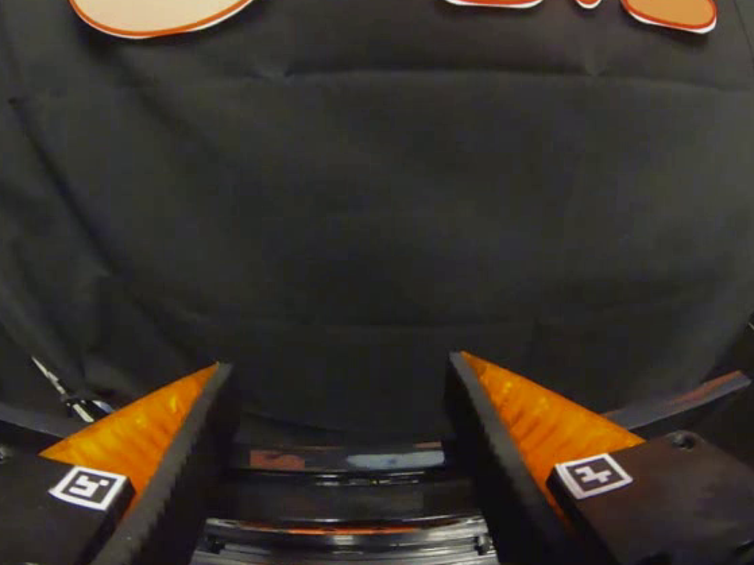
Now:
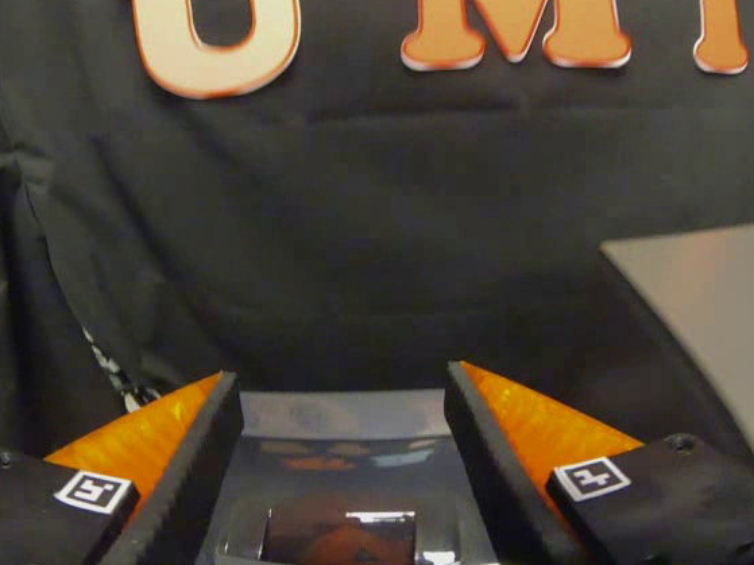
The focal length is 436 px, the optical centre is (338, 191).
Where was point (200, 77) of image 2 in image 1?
[141, 11]
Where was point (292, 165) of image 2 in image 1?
[263, 135]
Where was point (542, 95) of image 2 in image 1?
[612, 59]
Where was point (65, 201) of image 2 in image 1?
out of view
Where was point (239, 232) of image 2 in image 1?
[192, 223]
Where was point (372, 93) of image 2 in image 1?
[384, 36]
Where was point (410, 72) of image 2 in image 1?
[443, 7]
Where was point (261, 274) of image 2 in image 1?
[221, 276]
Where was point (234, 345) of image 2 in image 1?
[196, 352]
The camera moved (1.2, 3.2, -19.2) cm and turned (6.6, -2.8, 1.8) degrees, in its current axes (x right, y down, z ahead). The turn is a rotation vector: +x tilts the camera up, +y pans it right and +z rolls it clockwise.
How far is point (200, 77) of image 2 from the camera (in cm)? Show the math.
Match in image 1: (141, 11)
Lens distortion: too large to triangulate
Depth ≈ 61.5 cm
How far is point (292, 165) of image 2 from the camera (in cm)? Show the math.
Match in image 1: (263, 135)
Lens distortion: too large to triangulate
Depth ≈ 65.3 cm
